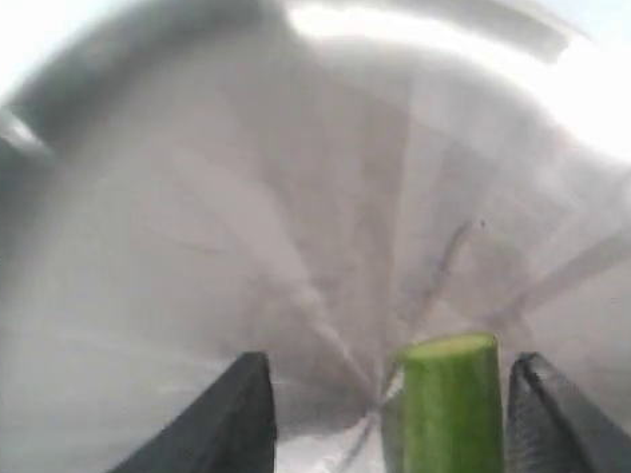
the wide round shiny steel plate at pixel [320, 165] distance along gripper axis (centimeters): 10
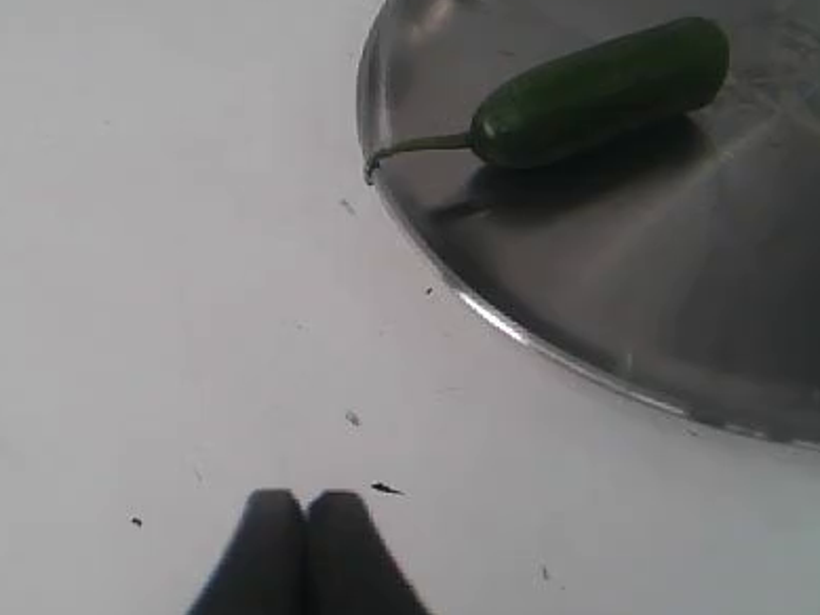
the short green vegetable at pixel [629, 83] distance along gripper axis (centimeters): 20
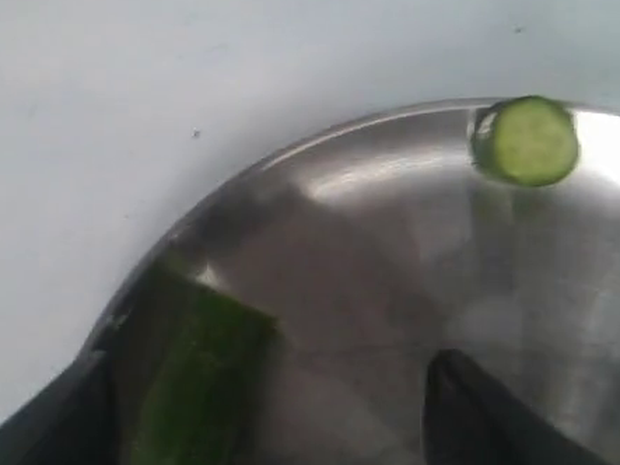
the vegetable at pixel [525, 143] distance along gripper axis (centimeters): 10
